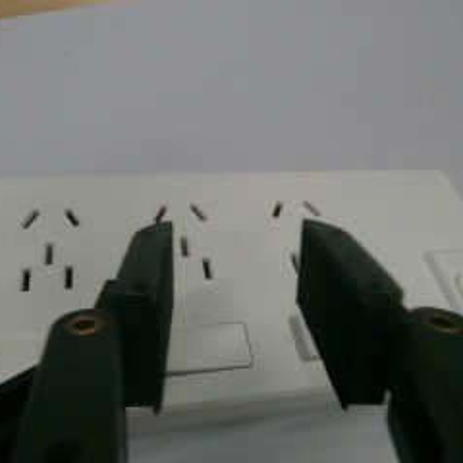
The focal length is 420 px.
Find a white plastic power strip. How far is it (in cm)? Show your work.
Position in the image: (8, 245)
Endpoints: (184, 175), (193, 422)
Apparent size = sqrt((193 - 184)^2 + (422 - 175)^2) = 247 px
True size: about 8.5 cm
Depth = focal length * true size / apparent size = 420 * 8.5 / 247 = 14.5 cm
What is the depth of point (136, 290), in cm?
7.4
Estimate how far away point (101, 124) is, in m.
0.208
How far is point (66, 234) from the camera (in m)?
0.138
